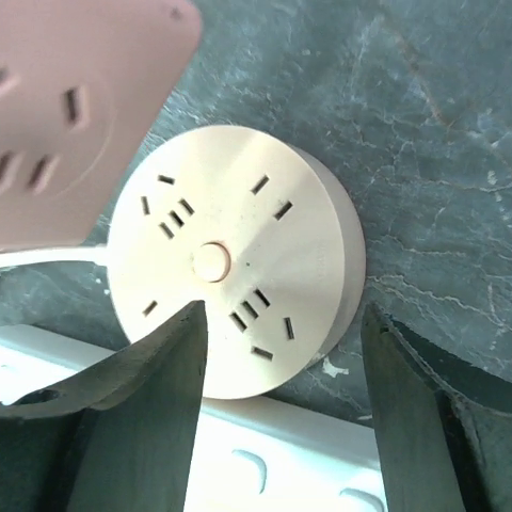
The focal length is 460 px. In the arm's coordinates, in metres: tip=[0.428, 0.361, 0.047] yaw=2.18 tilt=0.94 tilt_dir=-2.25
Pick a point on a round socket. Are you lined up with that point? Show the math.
Round socket: pixel (235, 257)
Spot straight below the gripper: (292, 307)
Gap right in the picture ≈ -0.022 m
Gap up in the picture ≈ 0.016 m
Picture right, in the arm's axes = (cos(yaw), sin(yaw)) = (cos(2.18), sin(2.18)) = (-0.572, 0.820)
Picture up, in the arm's axes = (-sin(yaw), cos(yaw)) = (-0.820, -0.572)
Move = gap right × picture right + gap up × picture up = -0.022 × (-0.572, 0.820) + 0.016 × (-0.820, -0.572) = (-0.001, -0.027) m
Target = tip + move = (0.428, 0.361) + (-0.001, -0.027) = (0.427, 0.334) m
Length of the move = √((-0.001)² + (-0.027)²) = 0.027 m
Lined up (within 0.02 m)? 0.027 ≥ 0.02, so no
